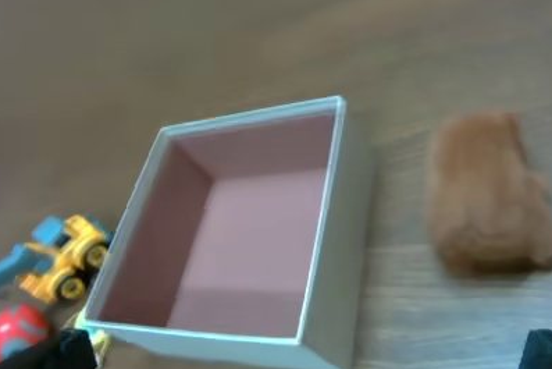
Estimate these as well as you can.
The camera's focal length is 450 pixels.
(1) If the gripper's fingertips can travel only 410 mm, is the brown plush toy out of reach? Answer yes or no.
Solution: No
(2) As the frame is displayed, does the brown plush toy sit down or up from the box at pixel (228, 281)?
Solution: Up
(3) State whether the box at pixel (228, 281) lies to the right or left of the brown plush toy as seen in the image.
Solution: Left
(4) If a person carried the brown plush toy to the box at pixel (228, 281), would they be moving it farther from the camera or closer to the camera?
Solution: Farther
